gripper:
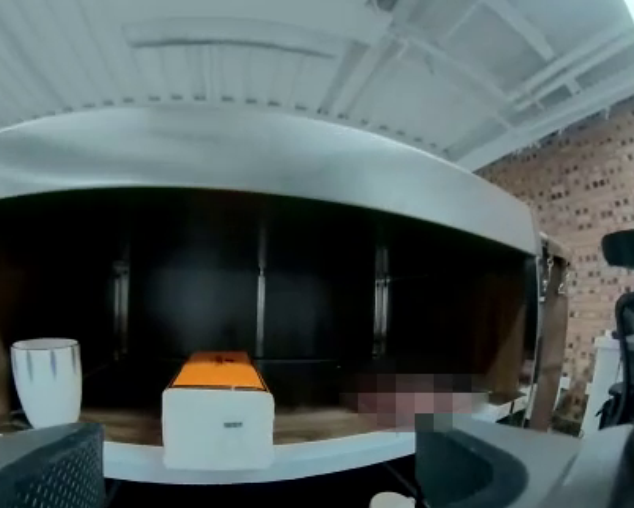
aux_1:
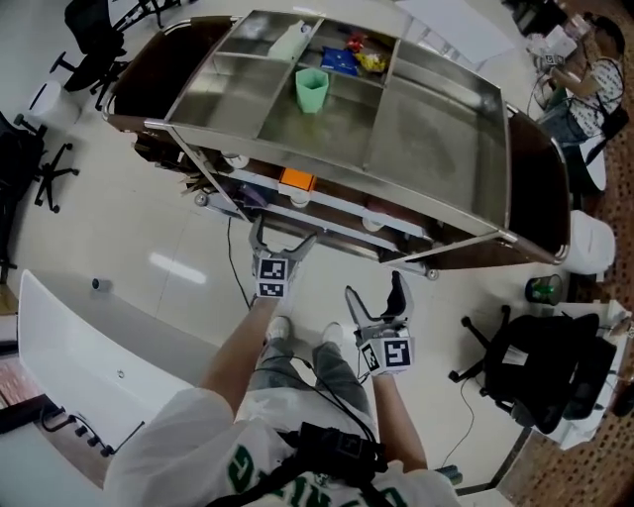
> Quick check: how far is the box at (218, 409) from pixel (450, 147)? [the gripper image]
Going straight from the box at (218, 409) to pixel (450, 147) covers 3897 mm.
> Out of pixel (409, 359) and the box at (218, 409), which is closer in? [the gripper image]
Of pixel (409, 359) and the box at (218, 409), the one in front from the camera's view is the box at (218, 409).
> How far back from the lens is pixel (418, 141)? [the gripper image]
Pixel (418, 141) sits 3085 mm from the camera.
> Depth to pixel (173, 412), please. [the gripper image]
Seen from the camera, pixel (173, 412) lies at a depth of 135 mm.
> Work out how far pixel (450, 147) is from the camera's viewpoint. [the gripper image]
The estimated depth of pixel (450, 147) from the camera is 3146 mm.
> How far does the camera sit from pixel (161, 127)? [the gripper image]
The z-distance from the camera to pixel (161, 127) is 163 mm.
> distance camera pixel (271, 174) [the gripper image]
Measured from the camera, pixel (271, 174) is 188 mm away.
